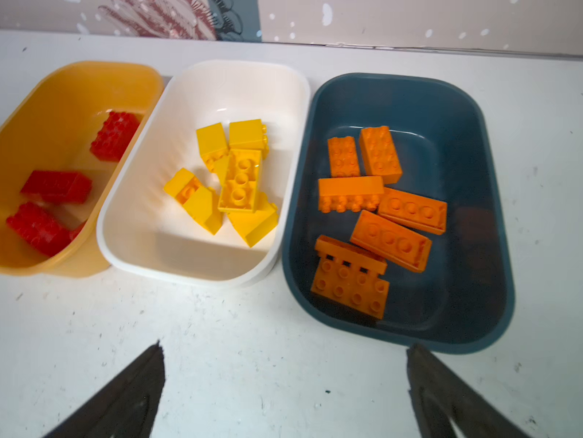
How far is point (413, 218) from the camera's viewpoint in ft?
0.833

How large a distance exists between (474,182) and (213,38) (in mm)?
475

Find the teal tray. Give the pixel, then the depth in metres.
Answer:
(459, 125), 0.255 metres

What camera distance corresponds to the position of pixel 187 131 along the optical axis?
30.9 centimetres

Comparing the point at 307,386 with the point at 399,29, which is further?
the point at 399,29

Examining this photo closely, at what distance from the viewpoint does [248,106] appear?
0.324 m

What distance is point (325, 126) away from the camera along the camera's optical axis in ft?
1.000

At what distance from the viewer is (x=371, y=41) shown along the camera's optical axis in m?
0.413

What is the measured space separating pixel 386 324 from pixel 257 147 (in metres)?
0.215

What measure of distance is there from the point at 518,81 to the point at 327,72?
0.858 ft

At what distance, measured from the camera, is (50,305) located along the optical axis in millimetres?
244

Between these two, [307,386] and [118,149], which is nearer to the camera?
[307,386]

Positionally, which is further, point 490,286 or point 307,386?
point 307,386

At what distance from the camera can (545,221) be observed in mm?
261

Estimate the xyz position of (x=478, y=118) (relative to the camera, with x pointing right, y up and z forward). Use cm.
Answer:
(17.5, 8.8, 23.4)

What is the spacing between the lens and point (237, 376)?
0.214 metres

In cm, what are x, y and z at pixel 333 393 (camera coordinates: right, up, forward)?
(3.5, -13.6, 20.8)

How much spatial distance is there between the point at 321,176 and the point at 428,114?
5.32 inches
